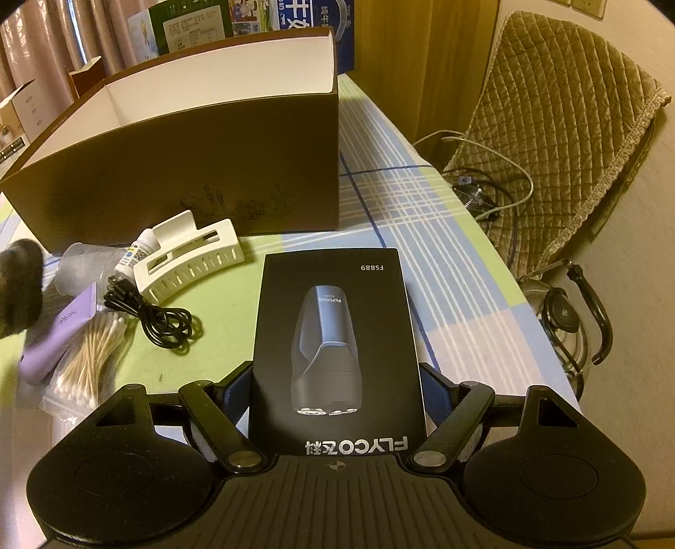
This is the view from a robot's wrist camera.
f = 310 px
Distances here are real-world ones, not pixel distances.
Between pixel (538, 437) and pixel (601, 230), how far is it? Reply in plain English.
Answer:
I get 28 inches.
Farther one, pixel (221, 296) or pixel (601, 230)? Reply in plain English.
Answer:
I'd go with pixel (601, 230).
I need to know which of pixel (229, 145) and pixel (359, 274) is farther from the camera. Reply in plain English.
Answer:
Pixel (229, 145), it's more distant.
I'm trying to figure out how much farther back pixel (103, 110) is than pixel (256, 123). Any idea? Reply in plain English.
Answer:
It's 5 inches farther away.
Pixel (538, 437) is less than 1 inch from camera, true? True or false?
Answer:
false
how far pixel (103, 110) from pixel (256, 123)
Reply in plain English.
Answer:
Looks like 14 inches.
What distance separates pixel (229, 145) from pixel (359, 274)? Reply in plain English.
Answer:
They're about 5 inches apart.
